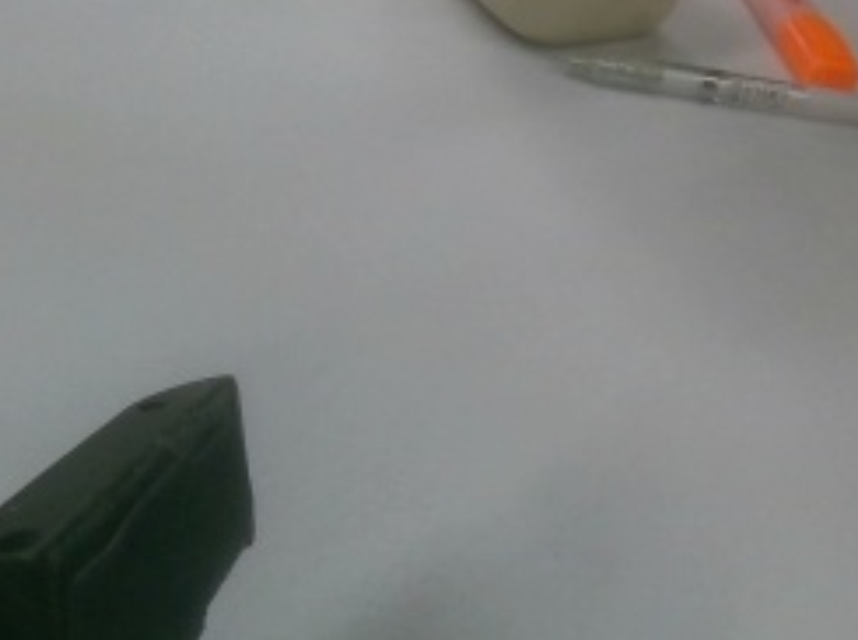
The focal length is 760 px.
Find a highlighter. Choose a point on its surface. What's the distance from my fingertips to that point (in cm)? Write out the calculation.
Where the fingertips would meet: pixel (577, 411), depth ≈ 11.4 cm
Highlighter: pixel (807, 40), depth ≈ 31.7 cm
Forward = object depth - fingertip depth = 31.7 - 11.4 = 20.3 cm
Right of the fingertips ≈ 11.4 cm
Down from the fingertips ≈ -14.2 cm
Straight-line distance = √(forward² + right² + down²) = √(20.3² + 11.4² + (-14.2)²) = 27.3 cm
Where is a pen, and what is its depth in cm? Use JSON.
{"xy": [649, 75], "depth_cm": 28.2}
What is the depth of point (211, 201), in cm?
20.5
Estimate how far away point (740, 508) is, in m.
0.172
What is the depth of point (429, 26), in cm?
28.9
